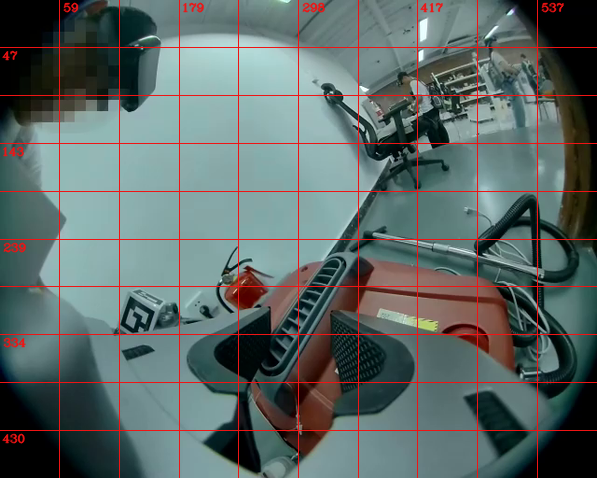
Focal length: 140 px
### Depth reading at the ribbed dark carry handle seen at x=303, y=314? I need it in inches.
Approximately 3.9 inches

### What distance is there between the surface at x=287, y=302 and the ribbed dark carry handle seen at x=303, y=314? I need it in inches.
Approximately 2.9 inches

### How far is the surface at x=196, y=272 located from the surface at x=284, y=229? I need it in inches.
Approximately 16.1 inches

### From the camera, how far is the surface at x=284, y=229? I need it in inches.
Approximately 26.1 inches

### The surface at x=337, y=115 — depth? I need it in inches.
Approximately 41.9 inches

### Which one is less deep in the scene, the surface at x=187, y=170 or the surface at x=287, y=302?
The surface at x=287, y=302

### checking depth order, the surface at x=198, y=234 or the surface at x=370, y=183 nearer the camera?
The surface at x=198, y=234

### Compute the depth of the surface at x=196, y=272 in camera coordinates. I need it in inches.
Approximately 17.3 inches

